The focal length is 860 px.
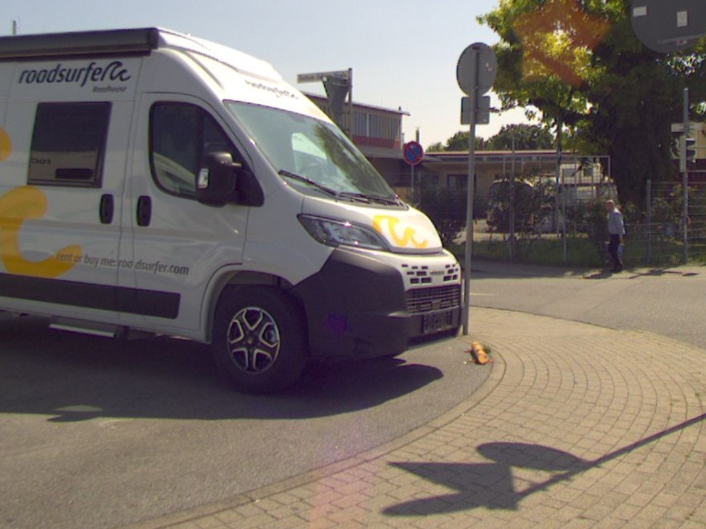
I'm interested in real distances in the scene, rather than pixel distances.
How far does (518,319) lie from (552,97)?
65.8ft

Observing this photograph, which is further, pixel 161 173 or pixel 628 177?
pixel 628 177

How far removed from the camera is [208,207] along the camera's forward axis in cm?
619

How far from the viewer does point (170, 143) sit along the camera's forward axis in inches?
265

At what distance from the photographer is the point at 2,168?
7.21m

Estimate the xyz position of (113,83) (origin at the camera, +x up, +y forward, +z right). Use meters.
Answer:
(1.36, 6.69, -1.86)

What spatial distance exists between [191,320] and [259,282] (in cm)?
60

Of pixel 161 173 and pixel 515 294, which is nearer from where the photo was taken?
pixel 161 173

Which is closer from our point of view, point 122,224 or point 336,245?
point 336,245

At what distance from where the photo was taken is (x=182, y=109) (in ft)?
21.0

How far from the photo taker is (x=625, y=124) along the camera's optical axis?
26883 mm

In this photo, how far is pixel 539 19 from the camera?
88.5ft

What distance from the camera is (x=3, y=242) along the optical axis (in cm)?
718

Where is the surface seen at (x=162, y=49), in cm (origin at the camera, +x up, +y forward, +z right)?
(159, 655, -146)

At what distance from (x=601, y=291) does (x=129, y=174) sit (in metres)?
10.7

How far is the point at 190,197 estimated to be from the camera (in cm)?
626

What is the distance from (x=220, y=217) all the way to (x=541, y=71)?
85.3 feet

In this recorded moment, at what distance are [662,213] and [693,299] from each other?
8.45 metres

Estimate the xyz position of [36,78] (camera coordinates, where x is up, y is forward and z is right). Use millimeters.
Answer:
(1482, 7102, -2602)

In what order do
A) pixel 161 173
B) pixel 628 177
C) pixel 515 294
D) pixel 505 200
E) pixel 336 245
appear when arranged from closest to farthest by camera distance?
pixel 336 245 < pixel 161 173 < pixel 515 294 < pixel 505 200 < pixel 628 177

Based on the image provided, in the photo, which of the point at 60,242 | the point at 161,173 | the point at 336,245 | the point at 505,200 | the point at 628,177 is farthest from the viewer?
the point at 628,177

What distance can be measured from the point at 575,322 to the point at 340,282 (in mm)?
6270

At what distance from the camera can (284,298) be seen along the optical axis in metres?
5.90
